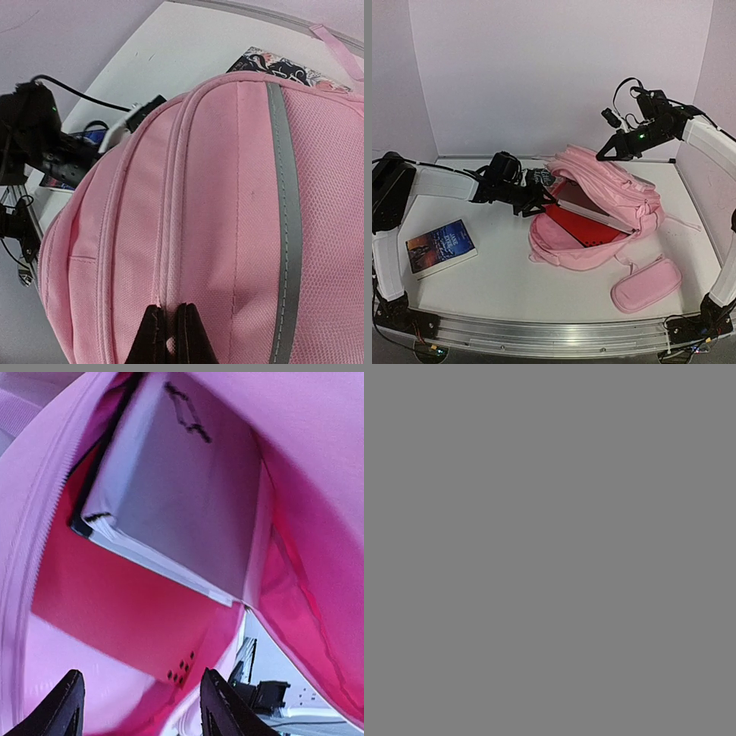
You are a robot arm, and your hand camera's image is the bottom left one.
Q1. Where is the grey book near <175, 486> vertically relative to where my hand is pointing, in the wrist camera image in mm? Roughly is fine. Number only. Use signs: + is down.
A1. -60

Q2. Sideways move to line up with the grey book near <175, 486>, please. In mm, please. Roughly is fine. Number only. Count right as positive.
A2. 15

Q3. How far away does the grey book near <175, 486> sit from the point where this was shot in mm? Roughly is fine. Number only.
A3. 132

